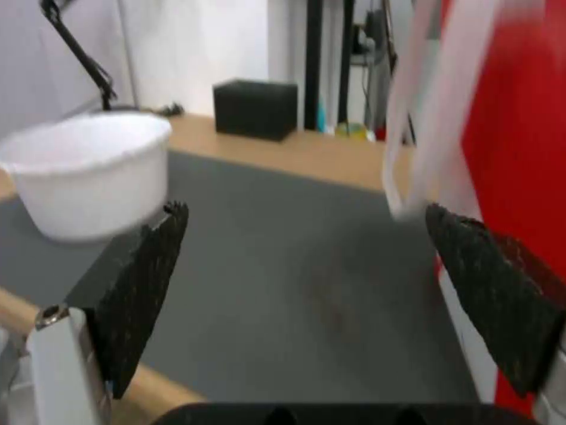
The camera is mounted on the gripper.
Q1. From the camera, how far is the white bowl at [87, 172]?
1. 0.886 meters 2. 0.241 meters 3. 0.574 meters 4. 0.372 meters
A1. 4

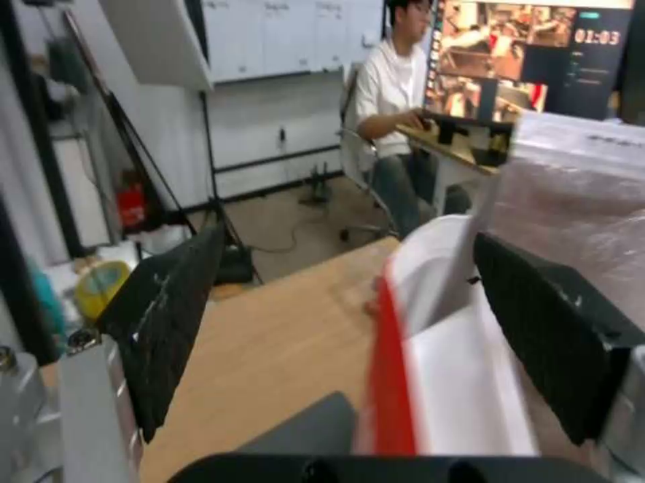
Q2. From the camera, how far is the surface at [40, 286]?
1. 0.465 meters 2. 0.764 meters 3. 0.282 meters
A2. 2

